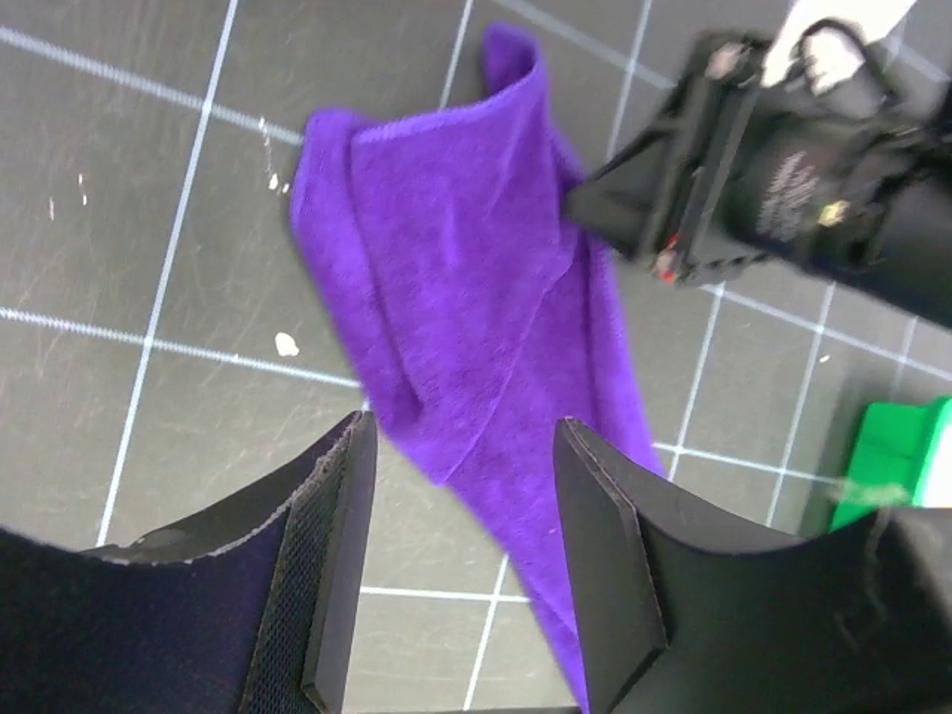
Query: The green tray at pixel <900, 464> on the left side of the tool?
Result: No.
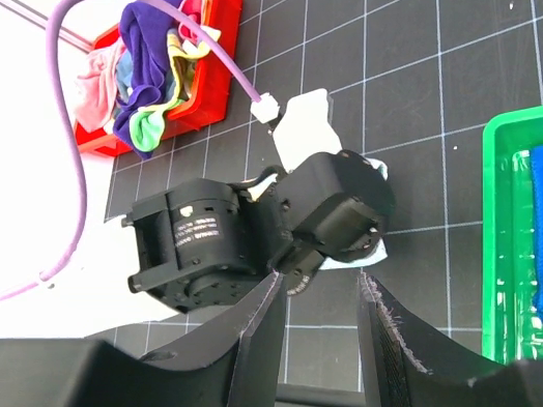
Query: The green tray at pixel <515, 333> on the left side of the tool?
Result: No.
